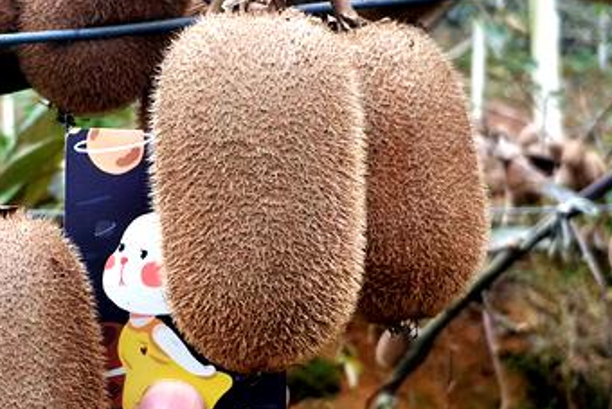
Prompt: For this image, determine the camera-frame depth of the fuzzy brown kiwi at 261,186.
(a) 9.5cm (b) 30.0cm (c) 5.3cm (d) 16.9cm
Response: b

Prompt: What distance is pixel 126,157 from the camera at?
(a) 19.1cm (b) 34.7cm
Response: b

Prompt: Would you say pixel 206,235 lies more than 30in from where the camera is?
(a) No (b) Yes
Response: a

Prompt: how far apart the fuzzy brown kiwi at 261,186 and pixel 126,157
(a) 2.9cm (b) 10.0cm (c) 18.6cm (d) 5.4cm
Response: d

